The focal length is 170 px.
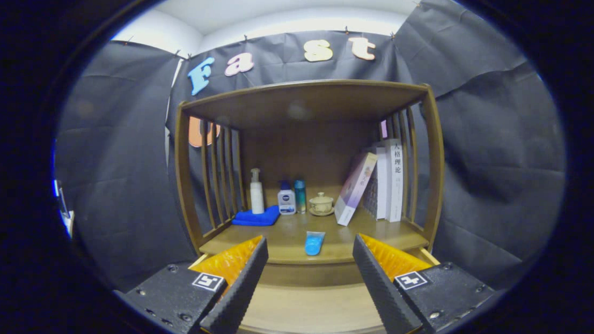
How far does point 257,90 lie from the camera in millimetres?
295

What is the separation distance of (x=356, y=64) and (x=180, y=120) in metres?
1.105

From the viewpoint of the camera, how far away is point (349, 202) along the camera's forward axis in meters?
0.443

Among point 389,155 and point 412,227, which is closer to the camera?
point 412,227

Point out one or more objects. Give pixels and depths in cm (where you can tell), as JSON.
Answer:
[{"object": "lidded ceramic cup", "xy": [321, 203], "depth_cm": 54.2}, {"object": "folded blue cloth", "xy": [256, 218], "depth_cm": 50.8}, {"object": "small blue-capped bottle", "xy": [286, 199], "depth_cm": 59.3}, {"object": "white pump bottle", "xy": [256, 191], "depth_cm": 59.9}, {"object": "pulled-out wooden drawer", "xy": [307, 312]}, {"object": "small blue tube", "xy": [314, 242], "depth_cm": 32.0}]

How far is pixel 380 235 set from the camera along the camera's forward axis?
14.04 inches

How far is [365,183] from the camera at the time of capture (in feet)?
1.419

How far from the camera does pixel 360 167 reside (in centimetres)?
47.2

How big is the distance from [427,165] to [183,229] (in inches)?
65.34

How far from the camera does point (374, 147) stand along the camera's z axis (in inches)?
18.01

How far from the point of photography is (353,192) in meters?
0.440

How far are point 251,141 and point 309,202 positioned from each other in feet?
1.128

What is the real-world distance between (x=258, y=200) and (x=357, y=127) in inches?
18.68

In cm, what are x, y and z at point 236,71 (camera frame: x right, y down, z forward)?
(-45.0, -77.6, 99.1)

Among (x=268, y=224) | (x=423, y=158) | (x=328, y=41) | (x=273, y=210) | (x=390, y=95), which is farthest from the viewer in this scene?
(x=328, y=41)

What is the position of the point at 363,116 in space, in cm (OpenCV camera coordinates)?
(21.1, -19.1, 50.6)

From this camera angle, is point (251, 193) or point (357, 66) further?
point (357, 66)

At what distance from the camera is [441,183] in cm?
25.1
